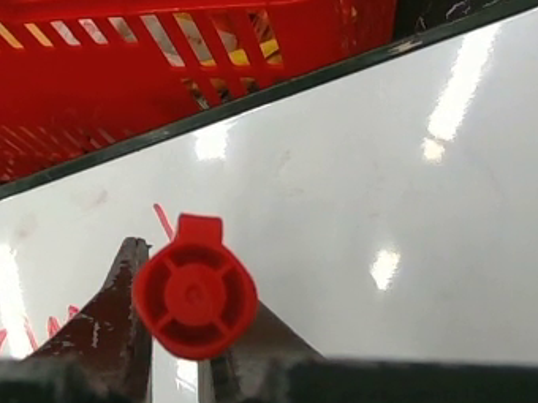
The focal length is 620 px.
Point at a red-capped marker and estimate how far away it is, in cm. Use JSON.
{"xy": [195, 293], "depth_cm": 7.9}
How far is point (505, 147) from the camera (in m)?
0.186
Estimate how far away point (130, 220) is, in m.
0.223
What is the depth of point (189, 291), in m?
0.079
